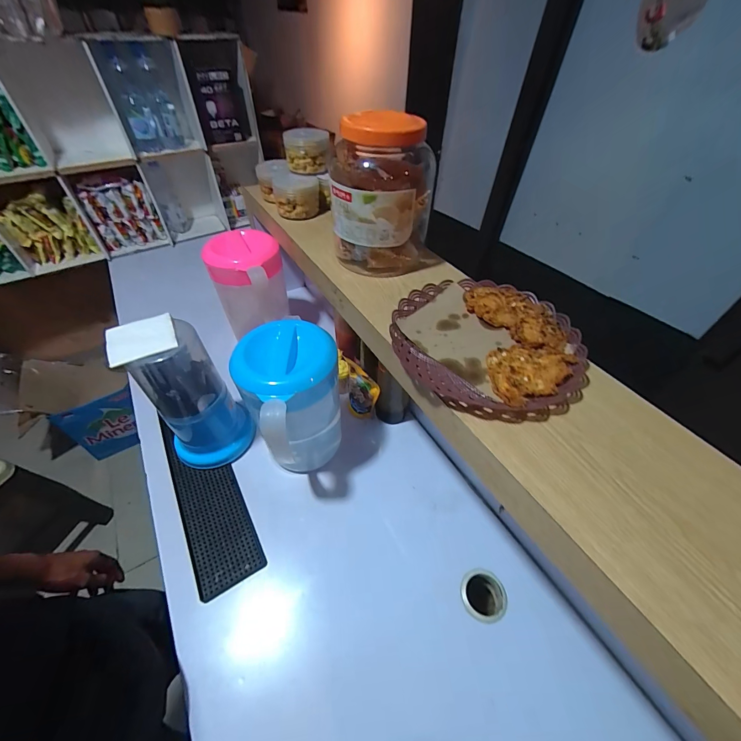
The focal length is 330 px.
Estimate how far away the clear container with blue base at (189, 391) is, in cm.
56.3
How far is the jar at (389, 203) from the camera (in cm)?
51.3
